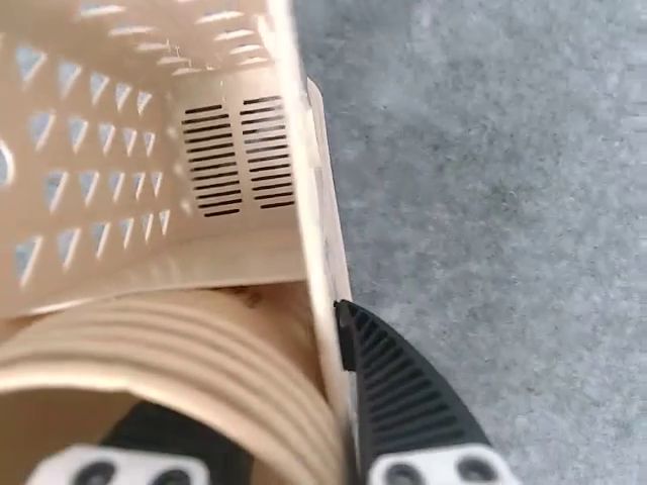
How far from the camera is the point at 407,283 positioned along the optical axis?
0.238 meters

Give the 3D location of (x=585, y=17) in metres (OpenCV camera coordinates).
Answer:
(0.124, -0.111, 0.225)

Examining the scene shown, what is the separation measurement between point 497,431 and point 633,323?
3.81 inches

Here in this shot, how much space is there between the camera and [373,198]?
0.230m

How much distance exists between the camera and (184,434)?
81 mm

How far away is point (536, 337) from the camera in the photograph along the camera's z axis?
0.828ft

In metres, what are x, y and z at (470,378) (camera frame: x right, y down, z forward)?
(0.075, 0.074, 0.250)

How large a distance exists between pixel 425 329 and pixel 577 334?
0.288ft

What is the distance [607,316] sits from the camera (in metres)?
0.254

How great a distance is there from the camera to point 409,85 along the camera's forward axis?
221 millimetres

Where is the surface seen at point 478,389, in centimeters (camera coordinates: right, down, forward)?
(8.0, 8.0, 25.2)

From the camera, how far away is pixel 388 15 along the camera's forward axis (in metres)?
0.216

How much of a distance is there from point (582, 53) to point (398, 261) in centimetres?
13.8

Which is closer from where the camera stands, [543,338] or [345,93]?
[345,93]

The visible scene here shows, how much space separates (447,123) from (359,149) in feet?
0.147

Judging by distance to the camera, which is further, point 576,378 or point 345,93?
point 576,378

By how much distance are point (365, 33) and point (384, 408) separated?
183mm

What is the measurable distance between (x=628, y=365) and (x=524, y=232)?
0.336 feet

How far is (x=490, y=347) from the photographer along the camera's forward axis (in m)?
0.249

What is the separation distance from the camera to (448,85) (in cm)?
22.2
